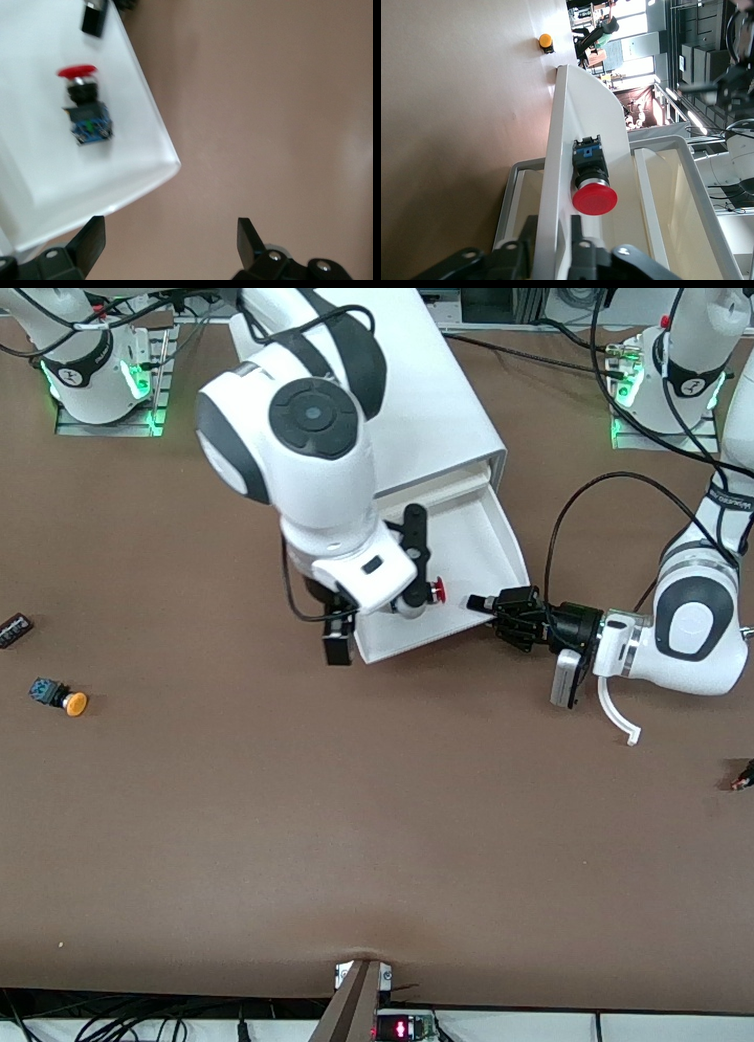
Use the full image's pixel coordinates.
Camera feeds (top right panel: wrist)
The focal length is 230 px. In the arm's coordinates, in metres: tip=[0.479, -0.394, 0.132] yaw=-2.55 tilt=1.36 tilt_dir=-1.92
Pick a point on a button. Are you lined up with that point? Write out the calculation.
Button: at (593, 187)
Where the gripper would land, going straight down: (404, 237)
Gap right in the picture ≈ 0.023 m
Gap up in the picture ≈ 0.035 m
Picture right, in the arm's axes = (cos(yaw), sin(yaw)) = (cos(-2.55), sin(-2.55)) = (-0.830, -0.558)
Picture up, in the arm's axes = (-sin(yaw), cos(yaw)) = (0.558, -0.830)
Move = gap right * picture right + gap up * picture up = 0.023 * (-0.830, -0.558) + 0.035 * (0.558, -0.830) = (0.000, -0.042) m
Target = tip + move = (0.479, -0.394) + (0.000, -0.042) = (0.479, -0.436) m
Distance to move = sqrt(0.000^2 + (-0.042)^2) = 0.042 m
Lined up (within 0.02 m)? 0.042 >= 0.02, so no
